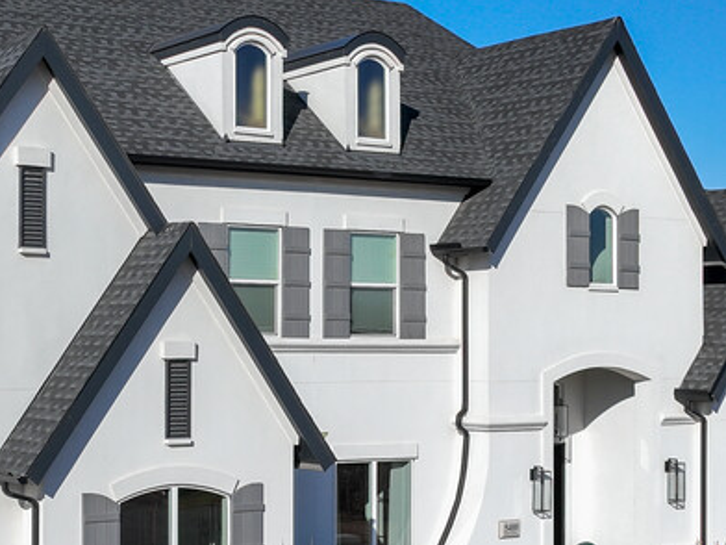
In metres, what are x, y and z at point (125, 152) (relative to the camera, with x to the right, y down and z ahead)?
(-3.31, -1.67, 19.46)

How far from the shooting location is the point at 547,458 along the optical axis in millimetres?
23567

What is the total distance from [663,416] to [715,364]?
1267mm

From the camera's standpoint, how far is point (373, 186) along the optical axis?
22520 millimetres

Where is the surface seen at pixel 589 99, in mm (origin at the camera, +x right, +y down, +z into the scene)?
(3747, -2901, 24314)

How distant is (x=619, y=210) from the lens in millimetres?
24647

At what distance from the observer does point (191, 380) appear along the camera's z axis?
685 inches

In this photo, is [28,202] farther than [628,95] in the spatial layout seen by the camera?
No

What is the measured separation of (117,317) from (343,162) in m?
6.08

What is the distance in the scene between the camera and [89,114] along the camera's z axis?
17645 mm

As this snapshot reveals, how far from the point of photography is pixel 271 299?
2139cm

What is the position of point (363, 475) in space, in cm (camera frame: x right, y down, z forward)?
(0, 319, 2243)

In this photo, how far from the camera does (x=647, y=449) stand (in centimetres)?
2479

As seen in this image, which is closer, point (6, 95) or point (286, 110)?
point (6, 95)

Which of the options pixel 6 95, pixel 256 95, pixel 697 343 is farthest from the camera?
pixel 697 343

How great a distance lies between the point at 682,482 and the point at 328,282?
294 inches

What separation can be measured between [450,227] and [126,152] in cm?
594

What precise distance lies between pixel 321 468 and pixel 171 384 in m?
2.52

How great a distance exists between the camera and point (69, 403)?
16.3 metres

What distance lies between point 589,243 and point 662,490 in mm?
4403

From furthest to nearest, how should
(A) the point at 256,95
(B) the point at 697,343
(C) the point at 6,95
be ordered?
1. (B) the point at 697,343
2. (A) the point at 256,95
3. (C) the point at 6,95

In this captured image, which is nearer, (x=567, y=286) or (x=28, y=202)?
(x=28, y=202)

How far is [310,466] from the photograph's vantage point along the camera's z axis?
18.9 meters
